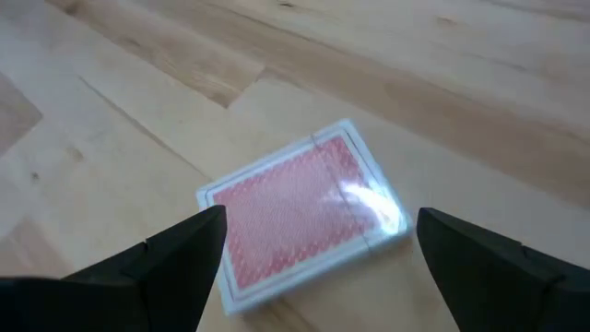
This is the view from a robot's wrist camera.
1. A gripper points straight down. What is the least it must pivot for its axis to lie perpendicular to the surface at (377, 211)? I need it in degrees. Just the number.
3
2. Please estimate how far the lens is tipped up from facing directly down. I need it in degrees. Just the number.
30
